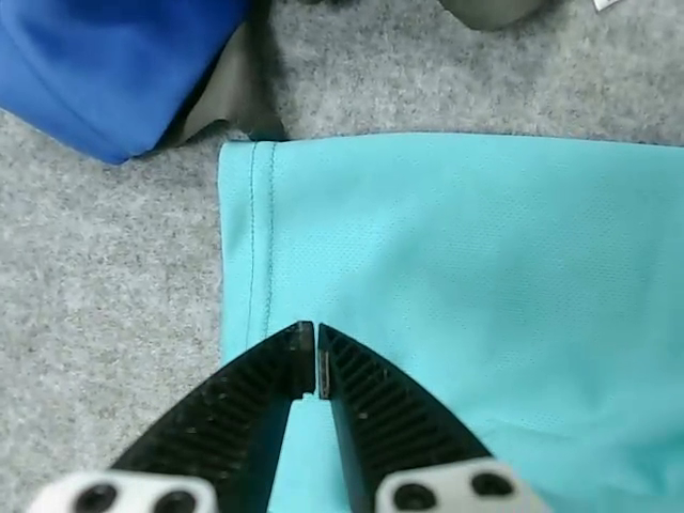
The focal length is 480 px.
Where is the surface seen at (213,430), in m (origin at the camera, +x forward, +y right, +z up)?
(0.091, -0.022, -0.033)

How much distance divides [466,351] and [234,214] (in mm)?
95

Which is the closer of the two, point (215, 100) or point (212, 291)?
point (215, 100)

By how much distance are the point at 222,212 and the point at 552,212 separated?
0.12 metres

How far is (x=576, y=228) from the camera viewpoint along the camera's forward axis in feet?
0.56

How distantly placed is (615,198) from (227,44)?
145mm

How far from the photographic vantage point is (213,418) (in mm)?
93

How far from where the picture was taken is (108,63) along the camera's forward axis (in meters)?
0.15

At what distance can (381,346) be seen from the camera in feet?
0.58

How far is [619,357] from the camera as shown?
0.557ft

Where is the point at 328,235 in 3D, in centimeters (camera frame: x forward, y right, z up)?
(17.5, -0.1, 0.6)

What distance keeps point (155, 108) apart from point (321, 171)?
0.06m

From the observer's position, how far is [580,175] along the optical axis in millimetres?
169

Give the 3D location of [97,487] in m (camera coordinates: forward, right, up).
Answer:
(0.073, -0.035, -0.035)

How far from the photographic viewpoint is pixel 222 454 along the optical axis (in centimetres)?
8.5

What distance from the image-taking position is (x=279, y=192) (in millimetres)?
171

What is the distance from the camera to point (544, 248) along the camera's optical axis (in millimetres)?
171

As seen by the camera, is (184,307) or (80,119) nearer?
(80,119)

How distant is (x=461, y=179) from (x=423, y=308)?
0.05 meters

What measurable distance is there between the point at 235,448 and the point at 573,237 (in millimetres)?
138
